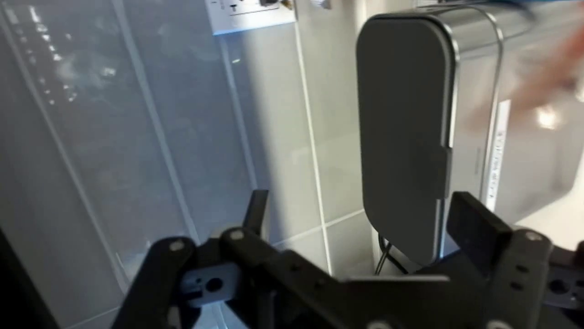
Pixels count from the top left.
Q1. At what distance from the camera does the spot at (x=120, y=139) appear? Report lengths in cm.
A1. About 40.6 centimeters.

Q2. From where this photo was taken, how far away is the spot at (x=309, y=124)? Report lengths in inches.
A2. About 20.2 inches.

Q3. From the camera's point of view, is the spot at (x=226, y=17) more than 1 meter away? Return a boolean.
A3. False

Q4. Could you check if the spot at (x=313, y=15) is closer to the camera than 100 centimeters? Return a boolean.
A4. True

